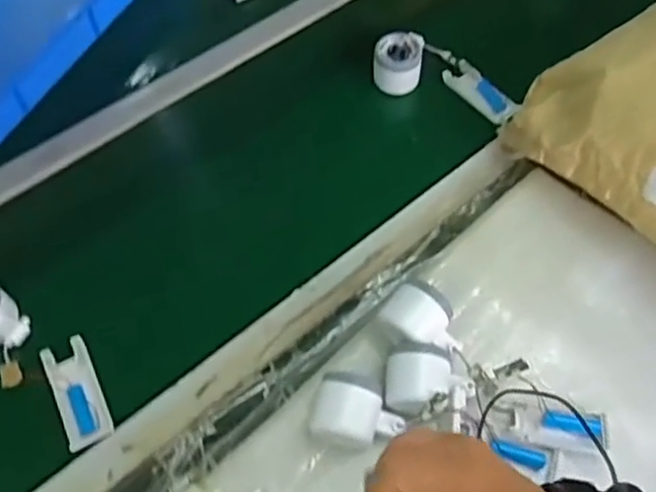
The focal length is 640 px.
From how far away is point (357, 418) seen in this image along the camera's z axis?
0.560m

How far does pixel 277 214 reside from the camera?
830 mm

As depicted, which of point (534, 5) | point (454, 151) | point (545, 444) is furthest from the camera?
point (534, 5)

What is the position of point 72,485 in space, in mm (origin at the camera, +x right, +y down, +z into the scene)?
(-224, 211, 587)

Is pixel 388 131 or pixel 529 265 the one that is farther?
pixel 388 131

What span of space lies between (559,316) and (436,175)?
0.219 m

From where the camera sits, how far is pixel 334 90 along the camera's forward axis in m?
0.805

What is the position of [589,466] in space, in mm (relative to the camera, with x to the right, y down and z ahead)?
(232, 196, 558)

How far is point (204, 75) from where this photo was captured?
2.740ft

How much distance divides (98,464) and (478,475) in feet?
1.322

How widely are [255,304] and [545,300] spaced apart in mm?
367

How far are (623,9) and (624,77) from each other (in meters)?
0.275

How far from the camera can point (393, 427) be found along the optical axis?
57.4 centimetres

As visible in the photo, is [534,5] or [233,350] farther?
[534,5]

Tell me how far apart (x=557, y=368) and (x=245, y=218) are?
0.425 m

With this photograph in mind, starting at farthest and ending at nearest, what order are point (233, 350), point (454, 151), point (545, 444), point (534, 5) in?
point (534, 5) > point (454, 151) > point (233, 350) > point (545, 444)

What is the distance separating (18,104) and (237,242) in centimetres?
30.5

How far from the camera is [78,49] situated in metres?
0.836

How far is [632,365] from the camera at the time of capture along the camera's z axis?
63.6 centimetres

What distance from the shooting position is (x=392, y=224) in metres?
0.709

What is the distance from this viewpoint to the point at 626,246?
2.214 ft

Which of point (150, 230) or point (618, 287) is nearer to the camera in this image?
point (618, 287)

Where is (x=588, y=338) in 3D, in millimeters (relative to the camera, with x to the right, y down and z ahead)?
(272, 97, 653)
